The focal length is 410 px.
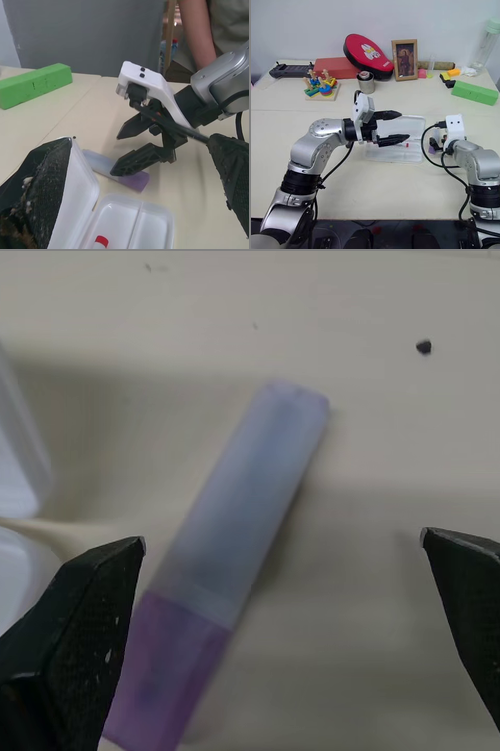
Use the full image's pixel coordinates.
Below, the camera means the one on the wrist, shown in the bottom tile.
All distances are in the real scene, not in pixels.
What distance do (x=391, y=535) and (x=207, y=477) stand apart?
0.208 ft

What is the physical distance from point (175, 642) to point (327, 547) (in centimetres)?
5.5

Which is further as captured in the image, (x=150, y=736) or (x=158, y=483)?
(x=158, y=483)

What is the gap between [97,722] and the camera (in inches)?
2.79

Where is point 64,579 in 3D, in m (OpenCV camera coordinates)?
(-0.032, 0.014, 0.071)

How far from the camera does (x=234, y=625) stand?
11.9 centimetres

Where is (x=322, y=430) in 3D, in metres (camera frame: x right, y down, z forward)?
(0.026, -0.025, 0.146)

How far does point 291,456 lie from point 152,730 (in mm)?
89

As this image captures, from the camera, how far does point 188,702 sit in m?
0.107

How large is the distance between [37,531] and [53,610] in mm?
79

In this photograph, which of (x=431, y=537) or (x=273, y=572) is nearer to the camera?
(x=431, y=537)

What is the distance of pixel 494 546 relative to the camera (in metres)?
0.081

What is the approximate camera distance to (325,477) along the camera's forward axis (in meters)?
0.142

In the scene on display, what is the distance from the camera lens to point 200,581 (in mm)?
119

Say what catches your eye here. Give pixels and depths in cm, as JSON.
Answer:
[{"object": "pale purple marker", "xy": [230, 564], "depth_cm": 12.2}]

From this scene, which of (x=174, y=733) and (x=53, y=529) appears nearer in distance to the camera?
(x=174, y=733)

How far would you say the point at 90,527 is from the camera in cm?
13.5

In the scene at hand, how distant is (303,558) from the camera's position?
0.130 metres
